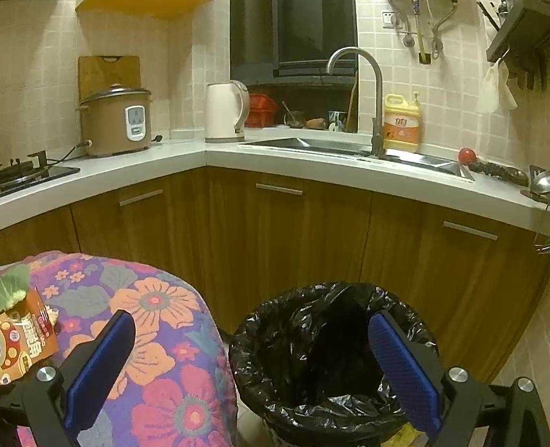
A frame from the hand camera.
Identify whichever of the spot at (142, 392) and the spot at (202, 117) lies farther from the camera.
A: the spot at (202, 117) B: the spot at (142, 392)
A
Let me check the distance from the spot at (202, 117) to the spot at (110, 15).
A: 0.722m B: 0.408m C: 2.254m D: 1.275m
A
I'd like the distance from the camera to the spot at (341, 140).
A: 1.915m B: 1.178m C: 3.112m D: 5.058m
B
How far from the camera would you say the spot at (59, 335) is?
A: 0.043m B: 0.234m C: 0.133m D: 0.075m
B
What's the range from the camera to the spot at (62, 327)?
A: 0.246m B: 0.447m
A
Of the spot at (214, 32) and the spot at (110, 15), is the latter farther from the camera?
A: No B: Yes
A
